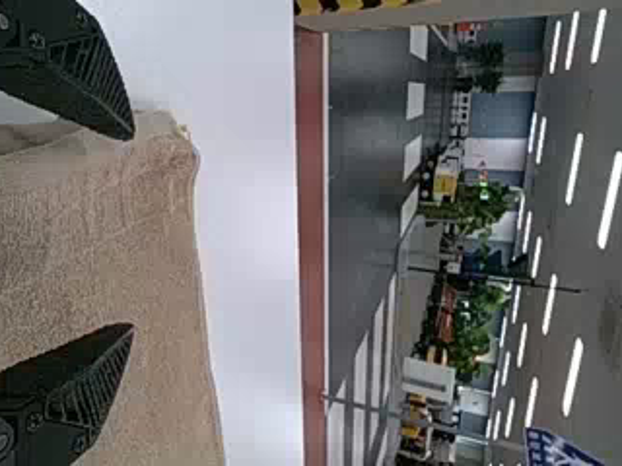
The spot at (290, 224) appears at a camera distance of 0.5 meters.
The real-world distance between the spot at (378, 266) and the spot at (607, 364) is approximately 2.9 meters.
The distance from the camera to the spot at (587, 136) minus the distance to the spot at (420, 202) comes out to -1.9 meters.
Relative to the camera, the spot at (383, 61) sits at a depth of 4.6 meters.
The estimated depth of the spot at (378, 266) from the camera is 5.5 meters.
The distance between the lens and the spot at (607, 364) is 5.1 meters.
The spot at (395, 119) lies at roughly 5.7 meters from the camera.
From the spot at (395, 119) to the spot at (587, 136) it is 3.7 meters.
